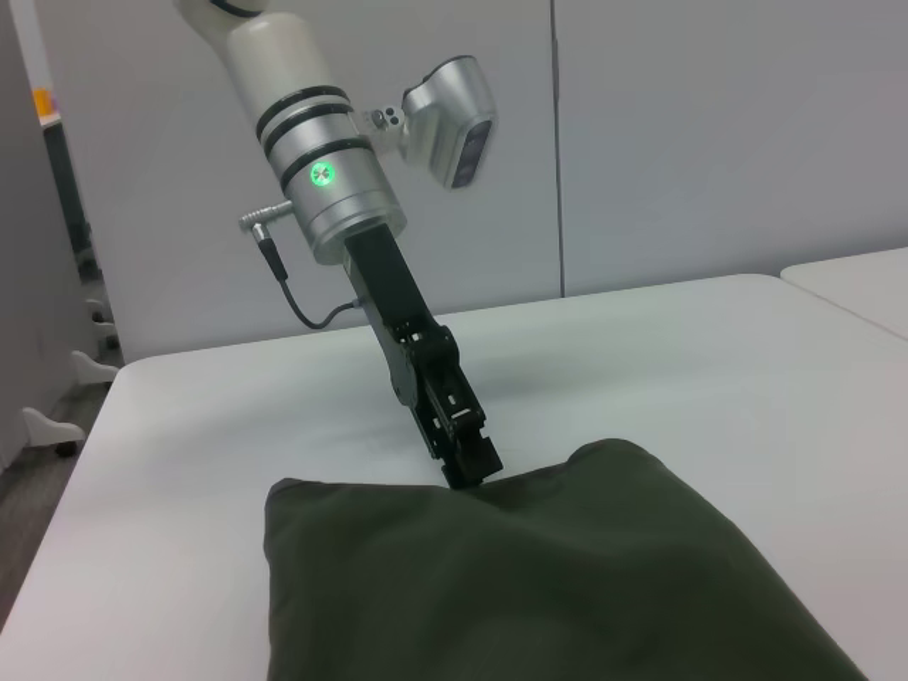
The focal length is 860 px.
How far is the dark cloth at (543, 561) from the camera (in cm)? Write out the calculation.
Real size ≈ 23.1 cm
Opposite edges: (268, 561), (765, 561)
Size in pixels = 765 - 268 = 497 px
Distance from the camera = focal length × real size / size in pixels = 860 × 23.1 / 497 = 40.0 cm
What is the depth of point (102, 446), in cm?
58.5
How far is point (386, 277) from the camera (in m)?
0.454
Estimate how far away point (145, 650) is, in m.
0.389
